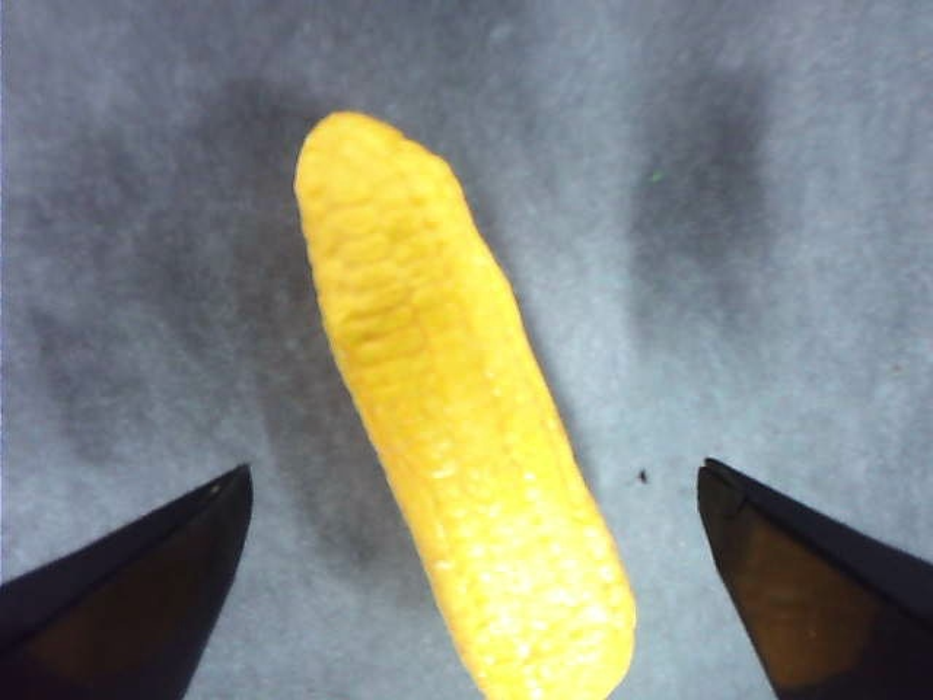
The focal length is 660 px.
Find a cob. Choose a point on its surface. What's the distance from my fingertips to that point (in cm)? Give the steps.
Where the fingertips would meet: at (476, 484), depth: about 13.3 cm
Cob: at (462, 423), depth: about 13.1 cm
Ahead = object depth - fingertip depth = 13.1 - 13.3 = -0.2 cm
Right of the fingertips: about -0.3 cm
Down from the fingertips: about -1.2 cm
Straight-line distance = sqrt(ahead^2 + right^2 + down^2) = sqrt((-0.2)^2 + (-0.3)^2 + (-1.2)^2) = 1.3 cm
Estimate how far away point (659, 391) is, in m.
0.173
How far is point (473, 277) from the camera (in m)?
0.130
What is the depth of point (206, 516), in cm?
11.0
